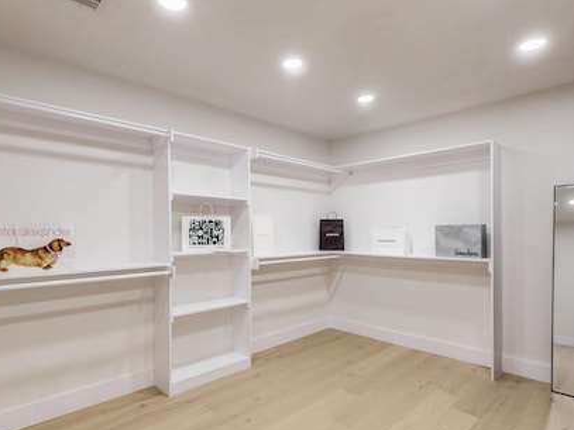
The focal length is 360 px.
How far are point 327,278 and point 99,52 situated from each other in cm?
331

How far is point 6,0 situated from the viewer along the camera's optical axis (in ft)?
5.98

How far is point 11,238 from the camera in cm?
202

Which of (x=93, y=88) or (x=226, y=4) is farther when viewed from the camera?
(x=93, y=88)

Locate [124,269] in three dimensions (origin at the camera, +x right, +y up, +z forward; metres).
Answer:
(-1.16, -0.40, 2.48)

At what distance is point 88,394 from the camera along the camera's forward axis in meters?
2.45

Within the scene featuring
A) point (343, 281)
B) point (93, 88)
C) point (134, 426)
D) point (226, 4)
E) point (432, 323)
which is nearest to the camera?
point (226, 4)

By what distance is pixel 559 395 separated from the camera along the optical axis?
106 inches

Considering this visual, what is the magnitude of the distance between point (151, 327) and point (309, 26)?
2.44 meters

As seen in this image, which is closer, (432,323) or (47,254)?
(47,254)

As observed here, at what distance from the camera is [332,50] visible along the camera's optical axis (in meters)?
2.35

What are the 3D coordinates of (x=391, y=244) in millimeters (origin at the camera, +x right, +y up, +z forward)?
(1083, -318, 3735)

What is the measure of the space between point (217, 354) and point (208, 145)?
6.19 feet

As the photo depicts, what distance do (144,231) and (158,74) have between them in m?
1.20

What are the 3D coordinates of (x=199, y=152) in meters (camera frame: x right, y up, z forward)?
(-0.79, 0.55, 3.18)

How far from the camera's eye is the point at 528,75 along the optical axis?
2741 mm

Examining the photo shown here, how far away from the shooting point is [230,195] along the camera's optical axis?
334cm

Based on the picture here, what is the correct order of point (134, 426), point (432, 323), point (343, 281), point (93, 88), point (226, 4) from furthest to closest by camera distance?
point (343, 281)
point (432, 323)
point (93, 88)
point (134, 426)
point (226, 4)

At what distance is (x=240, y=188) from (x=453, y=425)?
2407mm

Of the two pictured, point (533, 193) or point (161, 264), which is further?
point (533, 193)

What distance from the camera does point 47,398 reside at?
2279 mm

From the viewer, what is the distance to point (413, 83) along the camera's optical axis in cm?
288

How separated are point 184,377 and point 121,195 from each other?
1.50 meters
